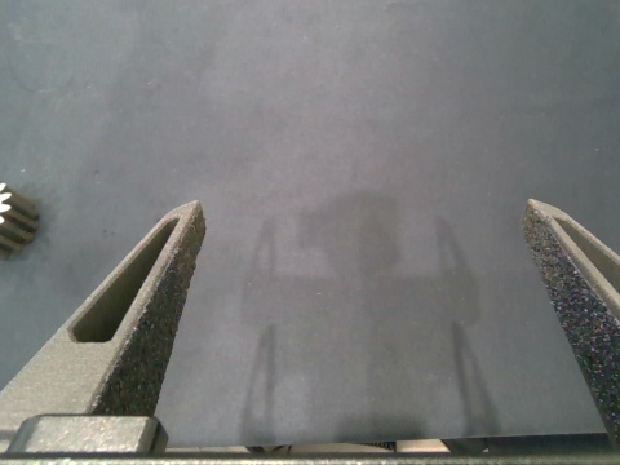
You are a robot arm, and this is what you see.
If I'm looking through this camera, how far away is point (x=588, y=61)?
28.4 cm.
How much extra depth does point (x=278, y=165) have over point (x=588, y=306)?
17.8 cm.
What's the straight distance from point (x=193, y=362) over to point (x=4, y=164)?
19.2 cm.
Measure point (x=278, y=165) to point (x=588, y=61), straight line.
22.9 cm.
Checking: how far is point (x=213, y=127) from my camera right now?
28.4 cm.
